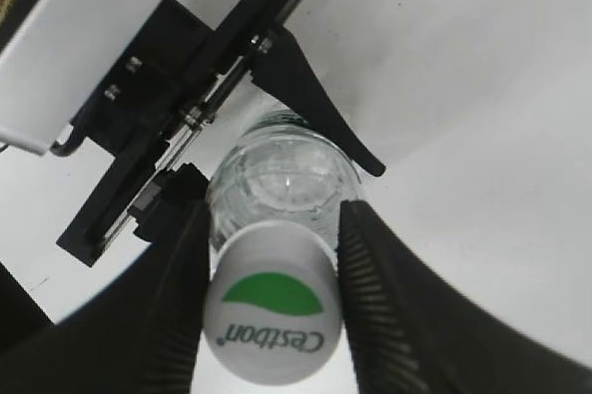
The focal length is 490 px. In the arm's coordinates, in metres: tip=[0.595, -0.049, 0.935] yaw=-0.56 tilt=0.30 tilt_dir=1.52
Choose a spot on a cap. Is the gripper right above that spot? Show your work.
Cap: pixel (271, 319)
Where the gripper would land: (276, 239)
Gap right in the image ≈ 0.001 m
Gap up in the image ≈ -0.013 m
Image right, in the arm's axes = (cos(yaw), sin(yaw)) = (cos(-0.56), sin(-0.56)) = (0.847, -0.531)
Image up, in the arm's axes = (-sin(yaw), cos(yaw)) = (0.531, 0.847)
Move = gap right × image right + gap up × image up = 0.001 × (0.847, -0.531) + (-0.013) × (0.531, 0.847) = (-0.006, -0.012) m
New position = tip + move = (0.595, -0.049) + (-0.006, -0.012) = (0.589, -0.061) m
Distance to move = √((-0.006)² + (-0.012)²) = 0.013 m
Lined up (within 0.02 m)? 0.013 < 0.02, so yes
